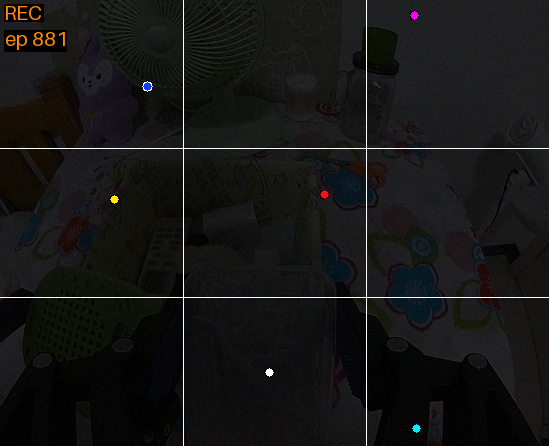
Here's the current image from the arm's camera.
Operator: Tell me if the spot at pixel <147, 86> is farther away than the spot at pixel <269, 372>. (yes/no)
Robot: Yes
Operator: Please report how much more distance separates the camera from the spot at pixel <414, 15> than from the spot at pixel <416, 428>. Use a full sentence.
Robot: Relative to the camera, the spot at pixel <414, 15> is deeper than the spot at pixel <416, 428> by 13 in.
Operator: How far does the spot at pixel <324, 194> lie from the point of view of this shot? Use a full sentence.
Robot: The spot at pixel <324, 194> lies at roughly 15 in from the camera.
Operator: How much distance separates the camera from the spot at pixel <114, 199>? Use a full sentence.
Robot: Seen from the camera, the spot at pixel <114, 199> lies at a depth of 10 in.
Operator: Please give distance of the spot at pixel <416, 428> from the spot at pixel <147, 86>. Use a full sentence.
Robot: Taking depth into account, the spot at pixel <416, 428> and the spot at pixel <147, 86> are 16 in apart.
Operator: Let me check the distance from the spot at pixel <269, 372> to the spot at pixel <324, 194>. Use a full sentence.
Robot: Measured in 3D, the distance from the spot at pixel <269, 372> to the spot at pixel <324, 194> is 12 in.
